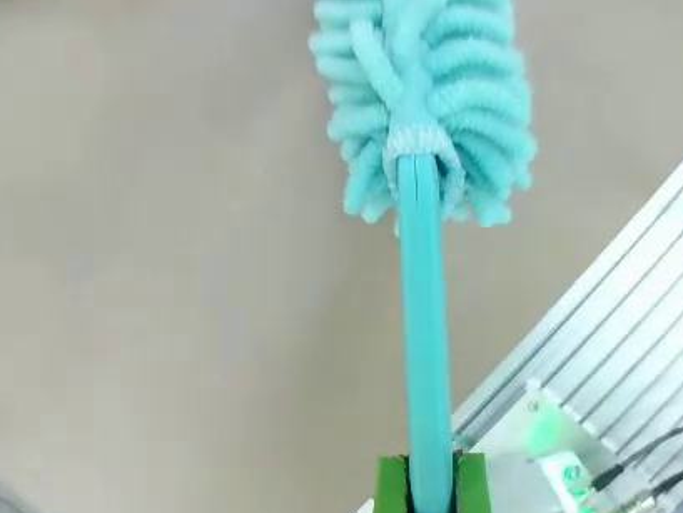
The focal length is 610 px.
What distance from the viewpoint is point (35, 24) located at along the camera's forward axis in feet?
1.17

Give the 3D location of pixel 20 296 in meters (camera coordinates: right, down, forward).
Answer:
(-0.233, 0.024, 0.397)

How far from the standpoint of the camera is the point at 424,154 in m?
0.14

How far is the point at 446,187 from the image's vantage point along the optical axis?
0.15m

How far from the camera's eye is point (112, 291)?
393mm

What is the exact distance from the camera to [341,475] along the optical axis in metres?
0.42

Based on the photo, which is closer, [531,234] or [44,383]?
[531,234]

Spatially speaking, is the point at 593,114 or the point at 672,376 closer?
the point at 593,114

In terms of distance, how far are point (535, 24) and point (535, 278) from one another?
0.534 ft

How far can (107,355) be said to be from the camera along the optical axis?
15.89 inches

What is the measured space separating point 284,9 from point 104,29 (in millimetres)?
118

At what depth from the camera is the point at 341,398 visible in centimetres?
40.3

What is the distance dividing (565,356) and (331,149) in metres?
0.31

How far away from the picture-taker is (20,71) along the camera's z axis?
364 mm

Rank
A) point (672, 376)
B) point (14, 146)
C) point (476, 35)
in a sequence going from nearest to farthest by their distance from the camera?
point (476, 35) → point (14, 146) → point (672, 376)

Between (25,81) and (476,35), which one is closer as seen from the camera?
(476,35)

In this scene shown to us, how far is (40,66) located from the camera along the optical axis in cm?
36.3

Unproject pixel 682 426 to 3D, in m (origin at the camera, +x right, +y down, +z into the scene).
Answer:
(0.351, 0.171, 0.540)

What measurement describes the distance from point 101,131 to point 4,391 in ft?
0.71

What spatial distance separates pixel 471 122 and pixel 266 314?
10.60 inches

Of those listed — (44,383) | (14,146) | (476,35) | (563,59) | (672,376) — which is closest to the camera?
(476,35)

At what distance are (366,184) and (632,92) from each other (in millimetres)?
277

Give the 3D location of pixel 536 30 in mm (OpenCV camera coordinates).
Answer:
(117, -142, 346)
